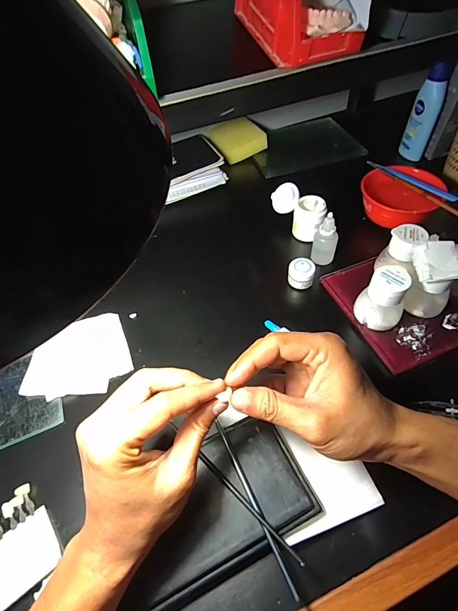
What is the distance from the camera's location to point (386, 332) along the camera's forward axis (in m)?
0.374

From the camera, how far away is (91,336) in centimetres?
40.1

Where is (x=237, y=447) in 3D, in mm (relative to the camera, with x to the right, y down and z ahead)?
(7, 129, 300)

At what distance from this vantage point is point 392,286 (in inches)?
13.32

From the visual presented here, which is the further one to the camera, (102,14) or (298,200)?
(298,200)

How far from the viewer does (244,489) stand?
27.7cm

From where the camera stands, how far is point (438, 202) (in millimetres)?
435

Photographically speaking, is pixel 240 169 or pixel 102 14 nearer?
pixel 102 14

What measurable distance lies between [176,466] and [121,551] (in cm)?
5.8

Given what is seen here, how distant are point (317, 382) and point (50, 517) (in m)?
0.264

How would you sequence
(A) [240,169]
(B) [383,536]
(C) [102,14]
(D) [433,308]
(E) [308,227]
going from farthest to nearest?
(A) [240,169]
(E) [308,227]
(D) [433,308]
(C) [102,14]
(B) [383,536]

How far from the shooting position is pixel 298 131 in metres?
0.672

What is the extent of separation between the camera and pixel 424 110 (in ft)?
1.757

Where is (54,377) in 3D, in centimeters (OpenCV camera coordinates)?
(-19.5, 8.0, 37.2)

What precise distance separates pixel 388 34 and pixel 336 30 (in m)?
0.126

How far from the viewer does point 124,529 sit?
0.680 ft

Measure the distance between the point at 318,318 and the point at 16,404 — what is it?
14.67 inches

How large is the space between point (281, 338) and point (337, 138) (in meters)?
0.559

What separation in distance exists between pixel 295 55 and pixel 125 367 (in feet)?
1.357

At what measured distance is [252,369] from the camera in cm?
24.5

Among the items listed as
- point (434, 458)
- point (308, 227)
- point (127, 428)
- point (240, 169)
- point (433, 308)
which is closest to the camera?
point (127, 428)

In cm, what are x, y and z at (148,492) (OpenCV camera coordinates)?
(-5.1, 11.9, 21.1)

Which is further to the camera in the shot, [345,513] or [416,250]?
[416,250]
